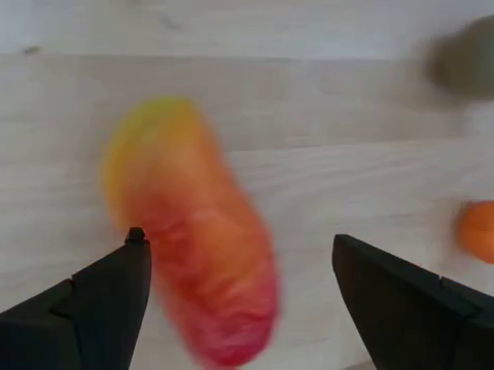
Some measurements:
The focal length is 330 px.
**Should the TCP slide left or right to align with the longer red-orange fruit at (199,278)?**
left

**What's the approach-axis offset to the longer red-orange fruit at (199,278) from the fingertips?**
approximately 0.5 cm

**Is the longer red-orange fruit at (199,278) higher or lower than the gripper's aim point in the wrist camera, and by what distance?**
1.6 cm down

